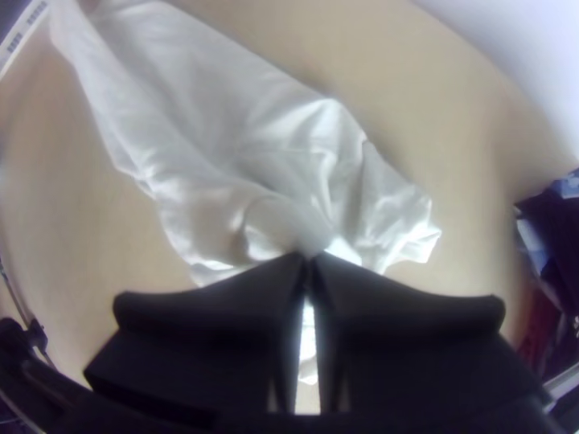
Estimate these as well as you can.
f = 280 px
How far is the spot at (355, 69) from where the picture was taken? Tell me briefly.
It's about 25.5 cm away.
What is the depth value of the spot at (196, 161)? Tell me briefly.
23.7 cm, roughly.
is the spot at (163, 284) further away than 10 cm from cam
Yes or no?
Yes
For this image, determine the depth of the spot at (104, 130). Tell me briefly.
Roughly 27.0 cm from the viewpoint.
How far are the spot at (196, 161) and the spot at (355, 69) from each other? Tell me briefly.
The distance is about 18.7 cm.
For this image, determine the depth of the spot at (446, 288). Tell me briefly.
23.3 cm, roughly.
